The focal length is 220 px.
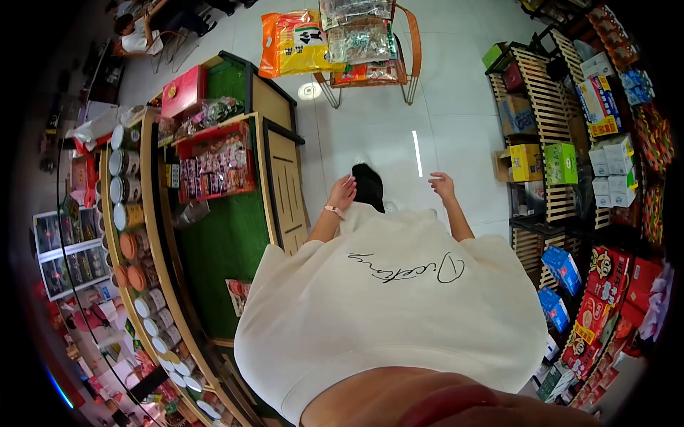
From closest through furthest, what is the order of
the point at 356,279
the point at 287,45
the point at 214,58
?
1. the point at 356,279
2. the point at 287,45
3. the point at 214,58

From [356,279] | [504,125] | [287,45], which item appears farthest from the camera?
[504,125]

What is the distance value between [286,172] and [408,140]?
796 millimetres

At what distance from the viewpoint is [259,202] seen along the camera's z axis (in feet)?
2.930

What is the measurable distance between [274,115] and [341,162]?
537mm

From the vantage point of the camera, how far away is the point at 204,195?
83.7cm

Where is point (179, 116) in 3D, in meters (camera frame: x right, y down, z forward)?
(-0.936, -0.544, 0.856)

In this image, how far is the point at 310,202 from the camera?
4.937ft

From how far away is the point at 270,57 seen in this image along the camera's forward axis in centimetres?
78.4

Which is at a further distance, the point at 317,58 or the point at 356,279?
the point at 317,58

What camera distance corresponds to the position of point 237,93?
928mm

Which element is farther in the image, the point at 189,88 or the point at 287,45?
the point at 189,88

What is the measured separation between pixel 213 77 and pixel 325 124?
2.766ft

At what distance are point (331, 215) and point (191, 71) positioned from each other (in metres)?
1.246

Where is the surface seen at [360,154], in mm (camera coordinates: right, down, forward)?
(87, -387, 1373)

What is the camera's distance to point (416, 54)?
78.6 centimetres

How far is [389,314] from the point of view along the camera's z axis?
205 millimetres

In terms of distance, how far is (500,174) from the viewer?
1260 mm

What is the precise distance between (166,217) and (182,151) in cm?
37.8

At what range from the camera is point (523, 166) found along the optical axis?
1.025 meters

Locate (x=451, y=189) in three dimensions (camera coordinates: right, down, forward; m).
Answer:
(0.309, -0.075, 0.595)

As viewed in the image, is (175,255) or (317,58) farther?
(175,255)

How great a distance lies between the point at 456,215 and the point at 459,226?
3.8 centimetres
